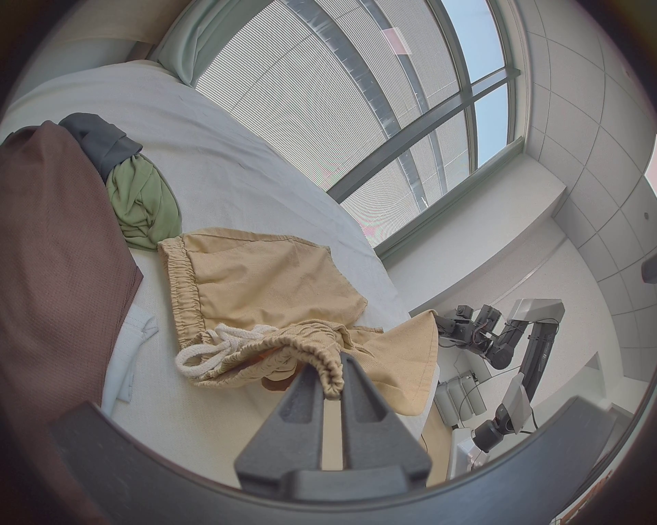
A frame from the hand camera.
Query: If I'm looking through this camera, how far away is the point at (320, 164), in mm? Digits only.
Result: 1289
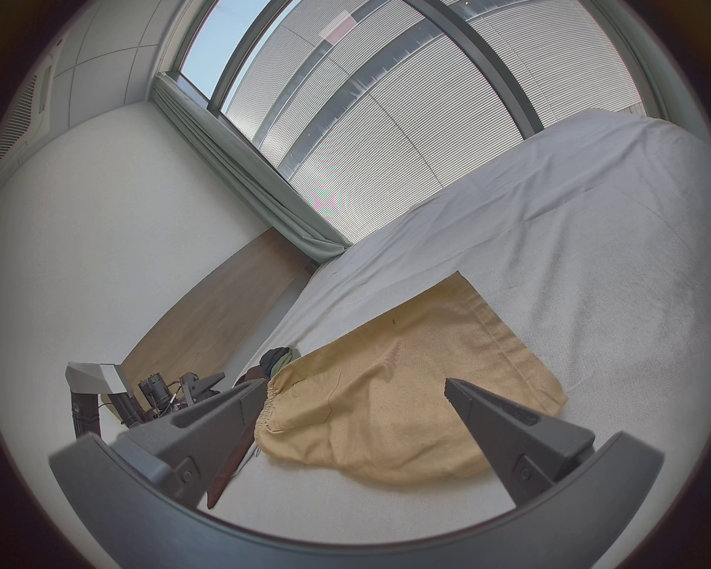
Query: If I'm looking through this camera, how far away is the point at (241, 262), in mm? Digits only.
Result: 1087
